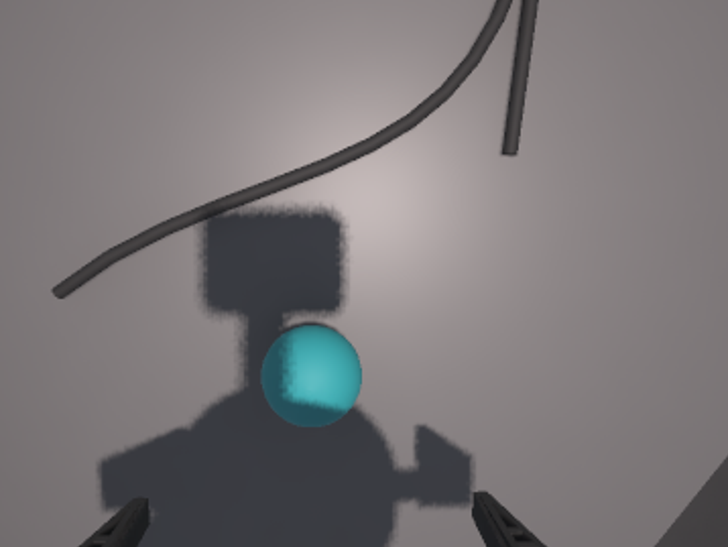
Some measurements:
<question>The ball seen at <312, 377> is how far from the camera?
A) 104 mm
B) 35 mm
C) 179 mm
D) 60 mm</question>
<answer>C</answer>
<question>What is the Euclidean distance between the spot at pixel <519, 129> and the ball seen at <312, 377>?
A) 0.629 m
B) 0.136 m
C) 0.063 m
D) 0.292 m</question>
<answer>B</answer>
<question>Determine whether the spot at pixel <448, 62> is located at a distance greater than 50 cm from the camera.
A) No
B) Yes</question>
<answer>A</answer>
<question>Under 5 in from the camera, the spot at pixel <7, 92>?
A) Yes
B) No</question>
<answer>B</answer>
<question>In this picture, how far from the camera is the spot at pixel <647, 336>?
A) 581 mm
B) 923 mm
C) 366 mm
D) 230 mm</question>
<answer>D</answer>
